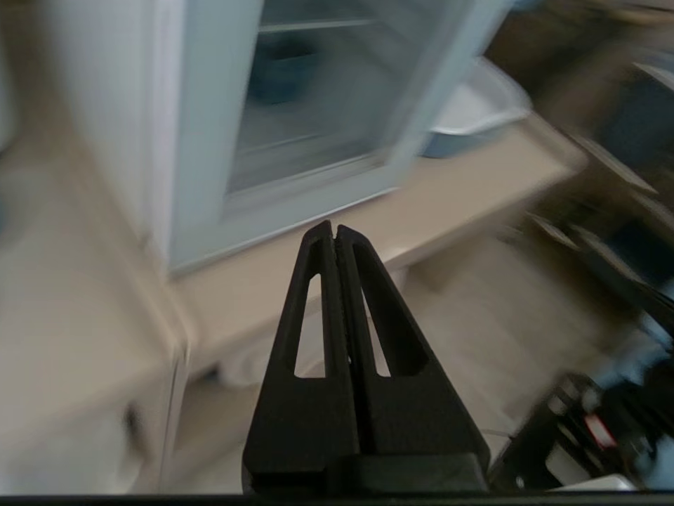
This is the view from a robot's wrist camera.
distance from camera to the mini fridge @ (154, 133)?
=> Roughly 368mm.
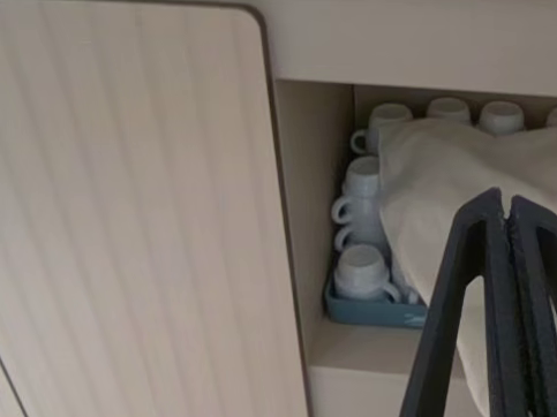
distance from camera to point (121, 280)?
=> Roughly 914mm.
